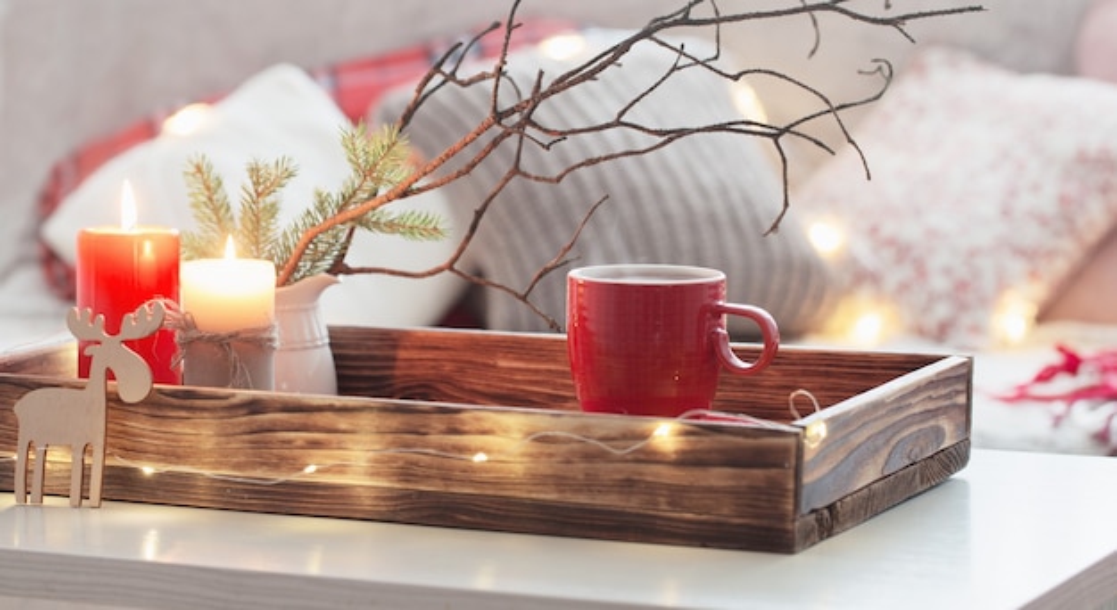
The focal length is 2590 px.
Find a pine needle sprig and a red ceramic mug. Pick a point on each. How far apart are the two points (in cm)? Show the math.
Pine needle sprig: pixel (318, 218), depth ≈ 162.5 cm
Red ceramic mug: pixel (653, 337), depth ≈ 146.9 cm
Gap in the image plane ≈ 21.8 cm
Depth gap = 162.5 − 146.9 = 15.6 cm
Total distance = √(gap in the image plane² + depth gap²) = √(21.8² + 15.6²) = 26.8 cm
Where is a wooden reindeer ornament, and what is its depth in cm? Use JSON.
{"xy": [84, 403], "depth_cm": 145.2}
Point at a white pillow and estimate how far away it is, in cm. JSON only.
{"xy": [268, 136], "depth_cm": 243.0}
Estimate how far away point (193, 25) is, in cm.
279.9
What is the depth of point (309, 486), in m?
1.439
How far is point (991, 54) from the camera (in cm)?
261.9
